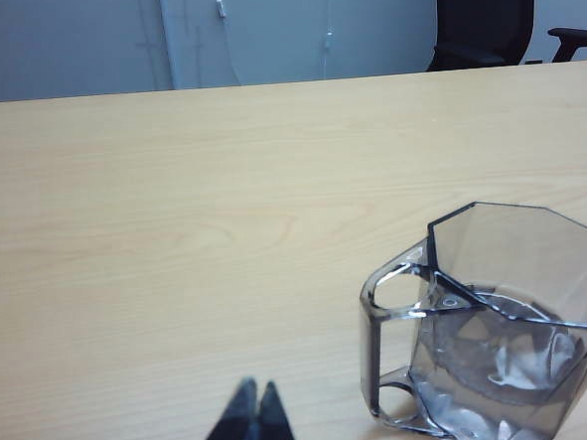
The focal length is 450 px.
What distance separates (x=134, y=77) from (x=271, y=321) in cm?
168.1

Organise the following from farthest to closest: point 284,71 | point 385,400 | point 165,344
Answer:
point 284,71, point 165,344, point 385,400

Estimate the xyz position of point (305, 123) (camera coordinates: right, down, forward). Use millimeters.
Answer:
(15, -121, 566)

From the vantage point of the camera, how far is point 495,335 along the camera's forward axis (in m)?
0.16

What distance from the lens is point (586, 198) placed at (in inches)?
16.14

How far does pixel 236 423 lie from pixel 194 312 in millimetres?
223

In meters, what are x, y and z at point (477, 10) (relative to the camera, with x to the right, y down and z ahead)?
(0.621, -0.709, 1.515)

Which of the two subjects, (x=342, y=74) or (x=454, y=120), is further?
(x=342, y=74)

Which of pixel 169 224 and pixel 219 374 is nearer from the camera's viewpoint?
pixel 219 374

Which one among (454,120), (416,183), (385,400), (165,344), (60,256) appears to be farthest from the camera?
(454,120)

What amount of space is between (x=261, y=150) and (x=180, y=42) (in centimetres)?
140.1

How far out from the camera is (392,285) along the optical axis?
12.49 inches

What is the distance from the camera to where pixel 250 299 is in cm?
30.8

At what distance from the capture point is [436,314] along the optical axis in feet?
0.54

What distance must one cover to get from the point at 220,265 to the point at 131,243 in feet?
0.26

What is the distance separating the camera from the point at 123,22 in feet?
5.35

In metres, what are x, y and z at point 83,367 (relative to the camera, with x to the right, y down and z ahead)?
(-0.121, 0.085, 0.265)

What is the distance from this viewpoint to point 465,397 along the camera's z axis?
0.617 feet

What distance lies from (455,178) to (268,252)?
215mm

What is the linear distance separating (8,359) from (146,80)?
5.449 ft

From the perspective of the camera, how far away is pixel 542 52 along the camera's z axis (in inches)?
75.78

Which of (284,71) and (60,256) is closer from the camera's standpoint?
(60,256)

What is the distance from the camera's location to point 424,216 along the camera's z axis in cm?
38.9
